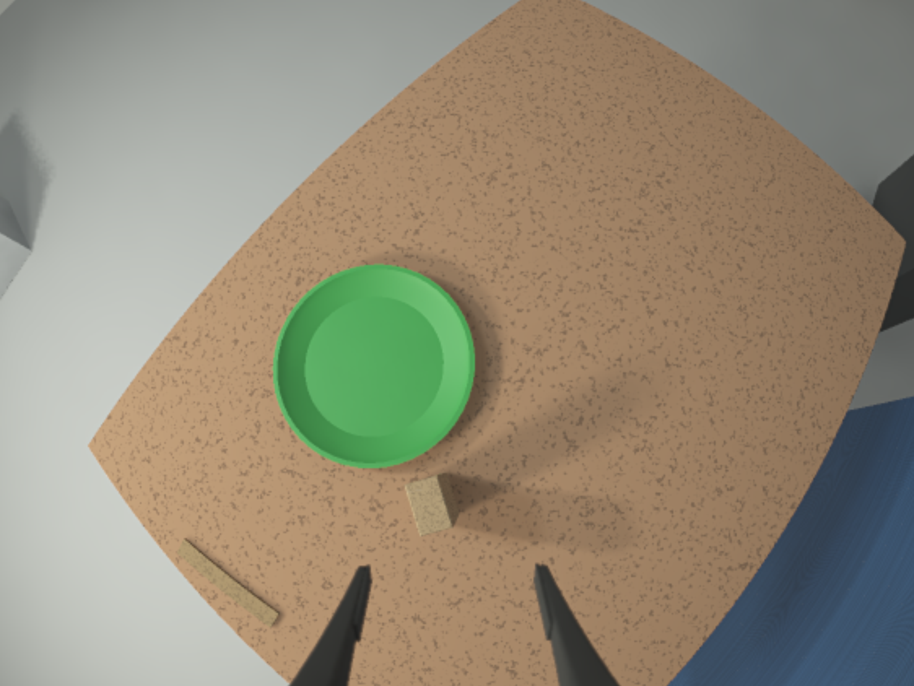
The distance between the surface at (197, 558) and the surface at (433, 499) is 23 centimeters.
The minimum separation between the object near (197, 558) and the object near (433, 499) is 15 centimeters.
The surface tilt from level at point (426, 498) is 0 degrees.
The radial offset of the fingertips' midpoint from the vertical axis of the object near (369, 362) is 13 centimeters.
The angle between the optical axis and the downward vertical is 14 degrees.
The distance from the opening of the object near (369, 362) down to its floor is 1 centimeter.
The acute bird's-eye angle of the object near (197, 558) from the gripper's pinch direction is 31 degrees.
